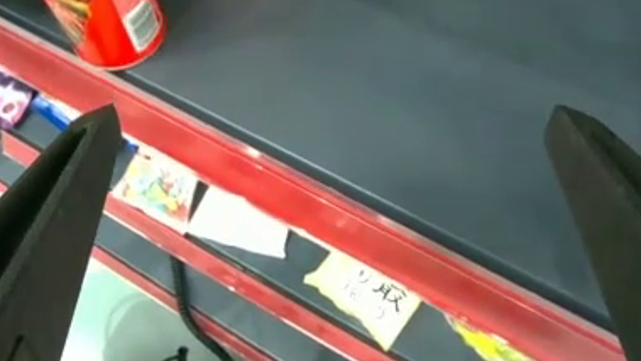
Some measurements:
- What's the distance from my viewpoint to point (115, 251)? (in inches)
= 47.0
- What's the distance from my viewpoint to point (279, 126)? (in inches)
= 13.9
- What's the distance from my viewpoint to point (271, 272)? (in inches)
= 29.0
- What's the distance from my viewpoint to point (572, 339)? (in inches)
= 12.1
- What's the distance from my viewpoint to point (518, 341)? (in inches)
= 12.8
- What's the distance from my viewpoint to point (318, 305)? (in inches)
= 28.3
